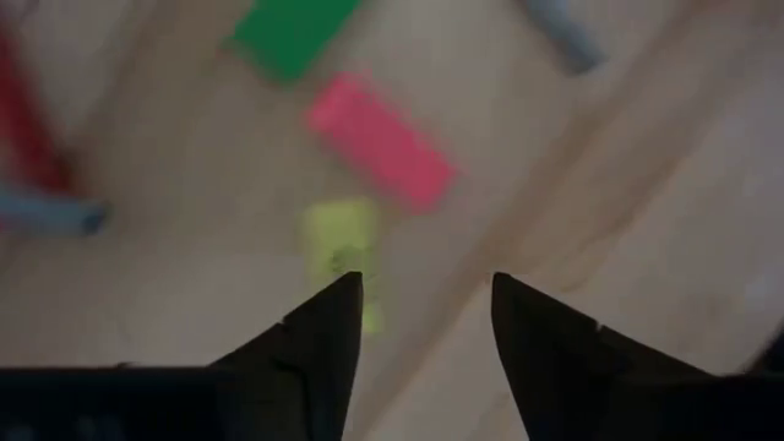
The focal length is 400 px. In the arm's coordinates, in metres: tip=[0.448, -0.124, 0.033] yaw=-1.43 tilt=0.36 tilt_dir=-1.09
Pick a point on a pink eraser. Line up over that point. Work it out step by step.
Pink eraser: pixel (385, 148)
Going straight down, the gripper lands at: (389, 255)
Gap right in the picture ~ -0.003 m
Gap up in the picture ~ 0.038 m
Picture right, in the arm's axes = (cos(yaw), sin(yaw)) = (cos(-1.43), sin(-1.43)) = (0.140, -0.990)
Picture up, in the arm's axes = (-sin(yaw), cos(yaw)) = (0.990, 0.140)
Move = gap right * picture right + gap up * picture up = -0.003 * (0.140, -0.990) + 0.038 * (0.990, 0.140) = (0.037, 0.008) m
Goal = tip + move = (0.448, -0.124) + (0.037, 0.008) = (0.485, -0.116) m
Length of the move = sqrt(0.037**2 + 0.008**2) = 0.038 m
Lined up before the move (within 0.02 m)? 0.038 >= 0.02, so no
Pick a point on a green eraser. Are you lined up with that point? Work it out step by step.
Green eraser: pixel (284, 32)
Going straight down, the gripper lands at: (389, 255)
Gap right in the picture ~ -0.032 m
Gap up in the picture ~ 0.071 m
Picture right, in the arm's axes = (cos(yaw), sin(yaw)) = (cos(-1.43), sin(-1.43)) = (0.140, -0.990)
Picture up, in the arm's axes = (-sin(yaw), cos(yaw)) = (0.990, 0.140)
Move = gap right * picture right + gap up * picture up = -0.032 * (0.140, -0.990) + 0.071 * (0.990, 0.140) = (0.066, 0.042) m
Goal = tip + move = (0.448, -0.124) + (0.066, 0.042) = (0.514, -0.082) m
Length of the move = sqrt(0.066**2 + 0.042**2) = 0.078 m
Lined up (within 0.02 m)? 0.078 >= 0.02, so no
